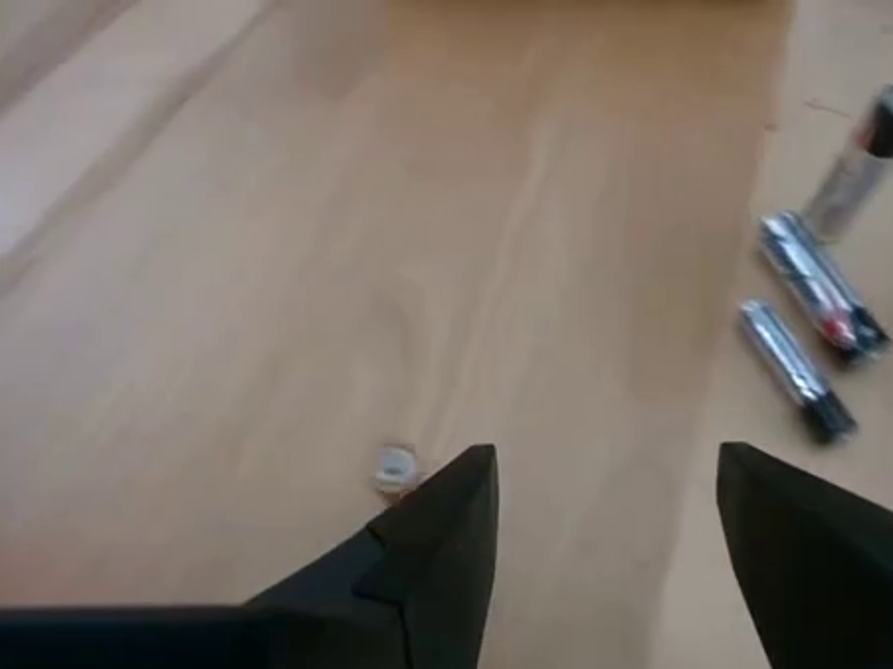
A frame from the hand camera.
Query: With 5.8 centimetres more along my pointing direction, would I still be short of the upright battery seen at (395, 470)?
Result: no
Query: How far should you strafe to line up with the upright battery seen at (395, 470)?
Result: 4.7 centimetres left
